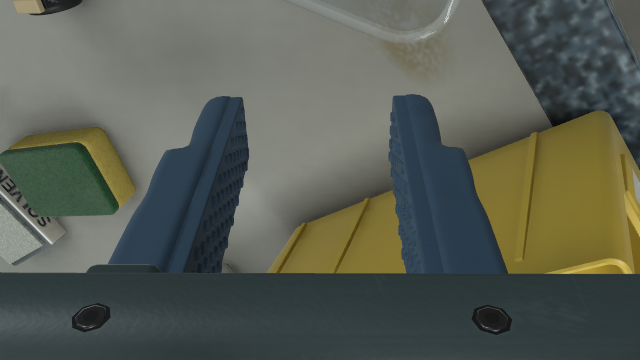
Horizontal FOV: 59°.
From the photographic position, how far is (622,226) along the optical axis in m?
0.223

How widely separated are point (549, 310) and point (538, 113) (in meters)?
0.266

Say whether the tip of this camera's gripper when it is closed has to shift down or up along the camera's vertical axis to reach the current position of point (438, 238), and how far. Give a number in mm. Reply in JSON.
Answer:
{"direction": "down", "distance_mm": 26}

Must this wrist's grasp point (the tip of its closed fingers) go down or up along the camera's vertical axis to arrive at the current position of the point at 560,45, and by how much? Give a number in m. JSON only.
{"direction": "up", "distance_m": 0.054}

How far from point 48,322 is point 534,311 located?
6.1 centimetres

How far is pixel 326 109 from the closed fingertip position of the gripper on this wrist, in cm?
20.2

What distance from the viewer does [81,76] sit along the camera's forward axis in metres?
0.422

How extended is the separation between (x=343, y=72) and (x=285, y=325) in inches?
11.25

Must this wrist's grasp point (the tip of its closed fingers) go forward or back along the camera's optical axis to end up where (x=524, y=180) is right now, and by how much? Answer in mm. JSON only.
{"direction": "forward", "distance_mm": 123}

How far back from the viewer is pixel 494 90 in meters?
0.317

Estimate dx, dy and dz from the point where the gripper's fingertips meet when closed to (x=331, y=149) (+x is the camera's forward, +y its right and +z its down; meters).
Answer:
(0.217, 0.008, -0.005)

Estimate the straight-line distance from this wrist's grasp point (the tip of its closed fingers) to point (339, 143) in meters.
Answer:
0.212

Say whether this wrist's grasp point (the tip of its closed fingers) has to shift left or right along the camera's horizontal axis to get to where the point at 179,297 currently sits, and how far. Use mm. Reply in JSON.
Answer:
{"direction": "left", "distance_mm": 18}

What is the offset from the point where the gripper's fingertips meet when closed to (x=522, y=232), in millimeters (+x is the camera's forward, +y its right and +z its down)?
(85, 89, 38)

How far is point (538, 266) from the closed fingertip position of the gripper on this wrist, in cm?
11.8

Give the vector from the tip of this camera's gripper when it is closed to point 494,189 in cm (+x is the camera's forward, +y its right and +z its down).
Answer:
(13.3, 9.1, 2.0)

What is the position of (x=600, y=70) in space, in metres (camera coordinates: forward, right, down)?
(0.294, 0.145, -0.056)

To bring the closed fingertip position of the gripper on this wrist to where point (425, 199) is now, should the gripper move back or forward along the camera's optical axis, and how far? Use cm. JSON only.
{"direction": "back", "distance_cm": 4.8}

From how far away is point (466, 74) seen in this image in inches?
12.48

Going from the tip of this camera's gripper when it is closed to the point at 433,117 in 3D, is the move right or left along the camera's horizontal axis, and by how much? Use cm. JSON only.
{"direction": "right", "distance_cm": 2.9}
